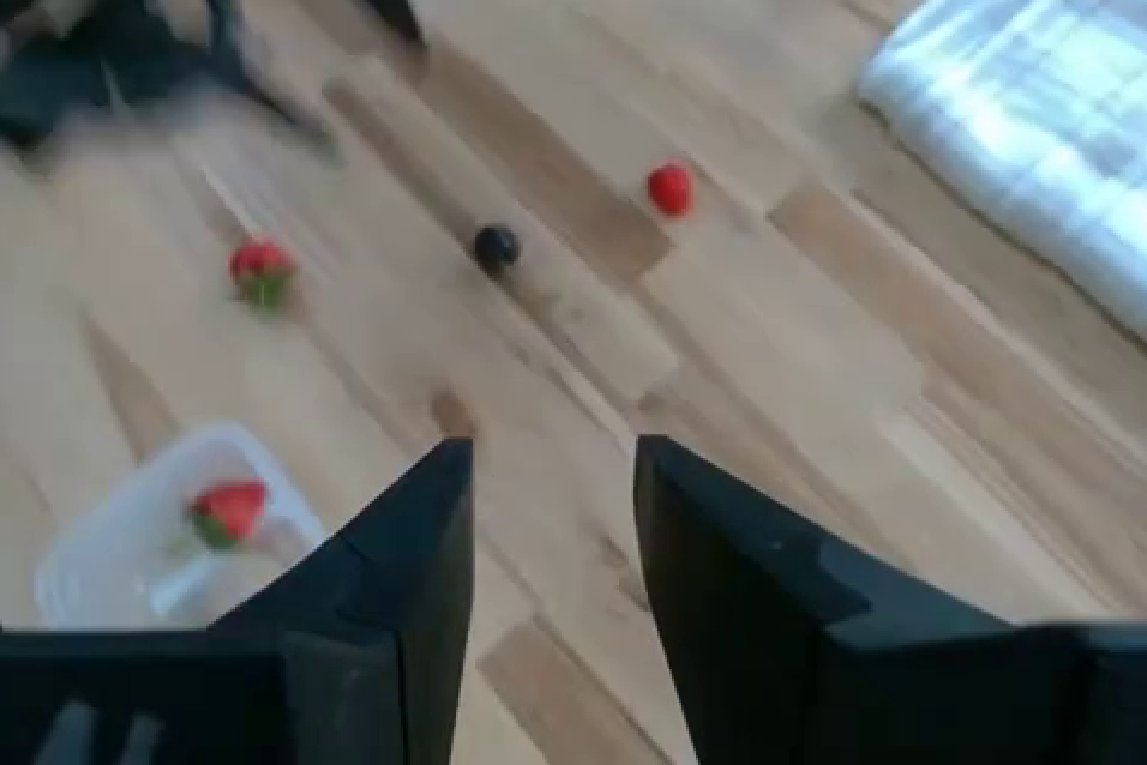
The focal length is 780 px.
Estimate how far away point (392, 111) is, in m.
0.48
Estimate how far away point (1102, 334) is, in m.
0.38
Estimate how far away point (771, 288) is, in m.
0.41
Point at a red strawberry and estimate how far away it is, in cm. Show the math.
Position in the image: (226, 509)
Edges: (198, 530), (265, 492)
Apparent span = √((265 − 198)² + (530 − 492)²) = 77 px
True span ≈ 3.6 cm
Depth = focal length × true span / apparent span = 780 × 3.6 / 77 = 36.5 cm
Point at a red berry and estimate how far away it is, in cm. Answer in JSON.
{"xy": [670, 185], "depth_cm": 42.2}
